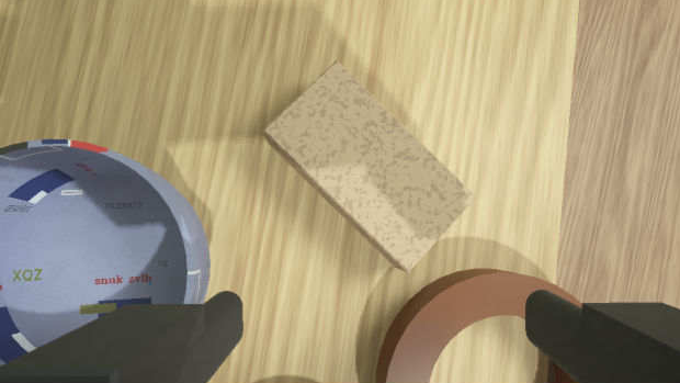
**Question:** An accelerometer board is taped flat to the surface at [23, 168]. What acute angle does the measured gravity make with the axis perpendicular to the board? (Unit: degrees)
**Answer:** 87 deg

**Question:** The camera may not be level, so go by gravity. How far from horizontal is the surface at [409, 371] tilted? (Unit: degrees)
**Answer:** 0 deg

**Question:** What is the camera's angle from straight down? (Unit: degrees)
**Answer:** 7 deg

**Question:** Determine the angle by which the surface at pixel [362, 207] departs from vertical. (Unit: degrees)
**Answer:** 90 deg

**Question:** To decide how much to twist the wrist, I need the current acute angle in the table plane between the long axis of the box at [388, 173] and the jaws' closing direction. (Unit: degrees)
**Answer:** 44 deg

